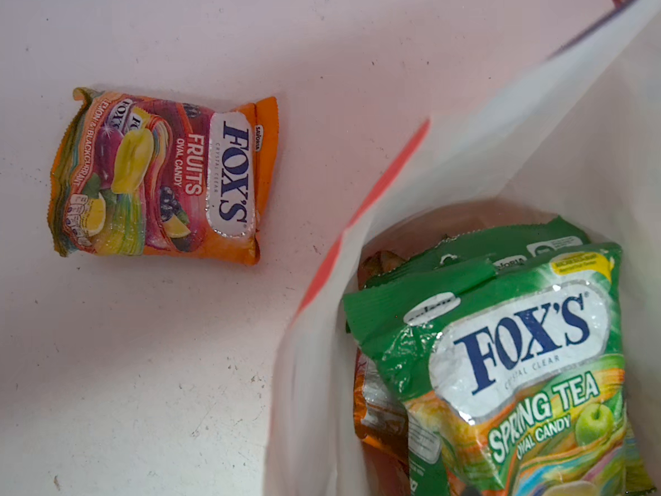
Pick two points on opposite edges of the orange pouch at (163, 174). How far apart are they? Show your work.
Physical size ~ 11.3 cm
Edge pixels: (159, 254), (167, 100)
Apparent size = sqrt((167 - 159)**2 + (254 - 100)**2) = 154 px
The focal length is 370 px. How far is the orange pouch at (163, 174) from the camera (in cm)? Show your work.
Distance from the camera = focal length * physical size / apparent size = 370 * 11.3 / 154 = 27.1 cm
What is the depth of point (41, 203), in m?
0.292
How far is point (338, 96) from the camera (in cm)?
35.3
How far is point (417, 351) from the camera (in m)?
0.138
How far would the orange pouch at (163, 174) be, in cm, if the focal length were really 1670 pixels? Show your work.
Distance from the camera = focal length * physical size / apparent size = 1670 * 11.3 / 154 = 122.5 cm
